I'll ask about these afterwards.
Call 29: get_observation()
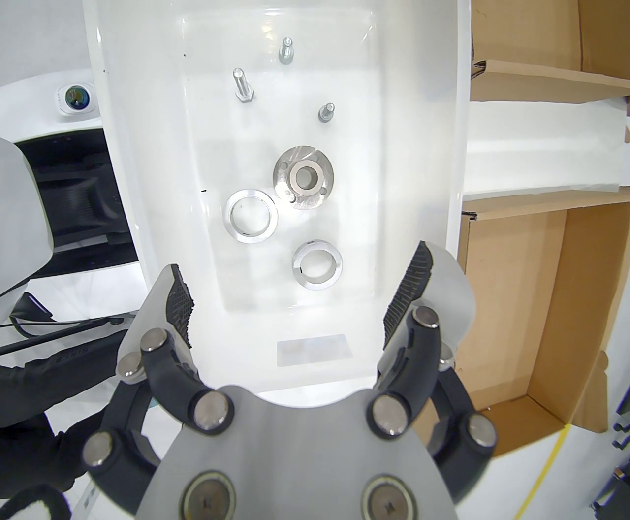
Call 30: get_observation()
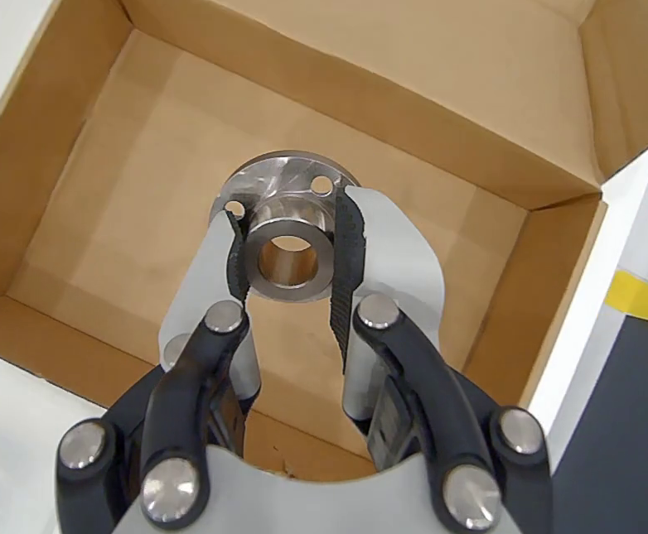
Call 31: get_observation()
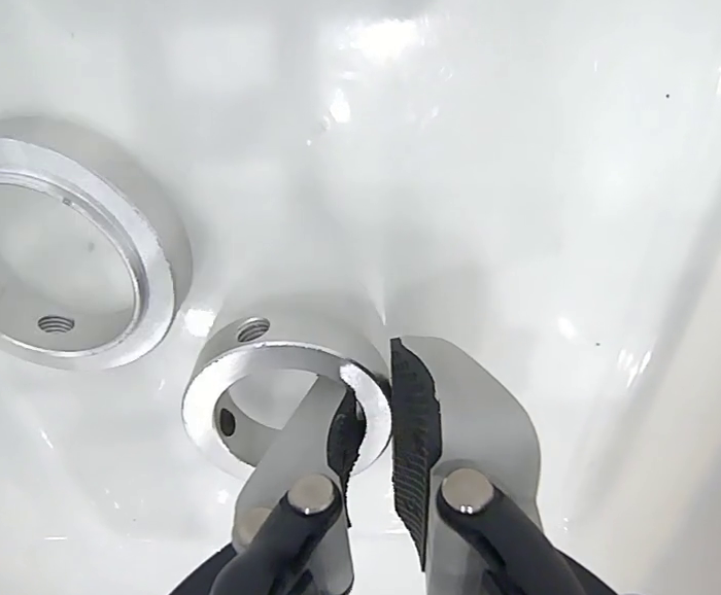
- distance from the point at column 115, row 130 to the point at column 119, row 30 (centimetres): 2
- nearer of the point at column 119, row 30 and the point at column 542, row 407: point at column 119, row 30
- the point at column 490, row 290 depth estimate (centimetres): 12
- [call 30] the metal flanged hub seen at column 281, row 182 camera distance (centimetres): 13
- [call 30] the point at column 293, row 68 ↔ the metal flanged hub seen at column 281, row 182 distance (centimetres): 13
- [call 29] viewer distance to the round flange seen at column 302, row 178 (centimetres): 22
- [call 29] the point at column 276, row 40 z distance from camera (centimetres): 19
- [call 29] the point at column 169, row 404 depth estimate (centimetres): 6
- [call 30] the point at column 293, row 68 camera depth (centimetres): 23
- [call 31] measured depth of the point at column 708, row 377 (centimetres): 13
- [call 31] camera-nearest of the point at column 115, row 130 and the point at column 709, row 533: point at column 115, row 130
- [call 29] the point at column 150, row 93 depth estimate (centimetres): 16
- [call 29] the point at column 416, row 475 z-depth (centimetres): 5
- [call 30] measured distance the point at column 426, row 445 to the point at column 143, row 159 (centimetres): 27
